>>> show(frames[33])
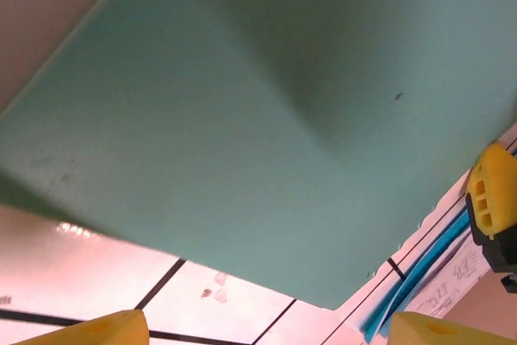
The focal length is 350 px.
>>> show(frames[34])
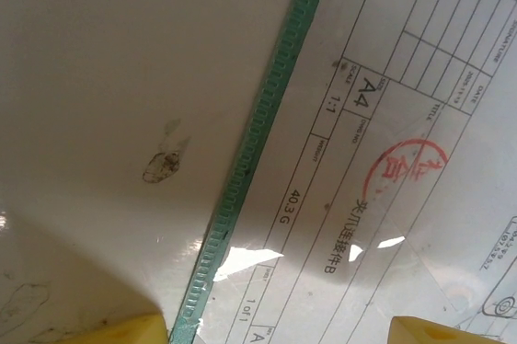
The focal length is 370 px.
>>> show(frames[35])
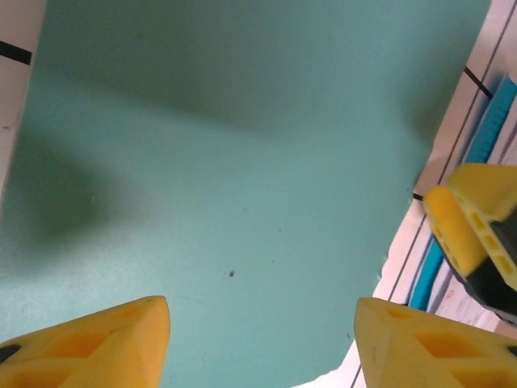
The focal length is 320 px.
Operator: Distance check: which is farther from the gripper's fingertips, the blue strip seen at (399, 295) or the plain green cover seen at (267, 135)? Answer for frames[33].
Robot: the blue strip
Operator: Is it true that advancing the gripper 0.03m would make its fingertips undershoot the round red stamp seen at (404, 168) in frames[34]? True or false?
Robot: false
